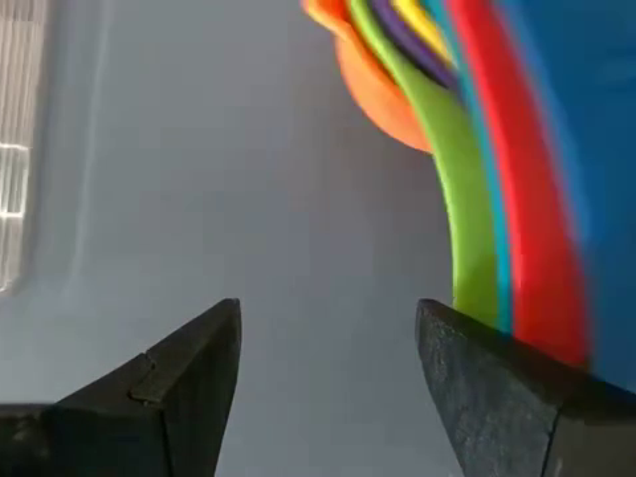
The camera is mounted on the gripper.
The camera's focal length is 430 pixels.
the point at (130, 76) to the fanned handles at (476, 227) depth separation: 5.3 cm
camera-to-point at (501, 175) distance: 7.9 cm
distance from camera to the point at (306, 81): 14.2 cm
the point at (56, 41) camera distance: 14.3 cm
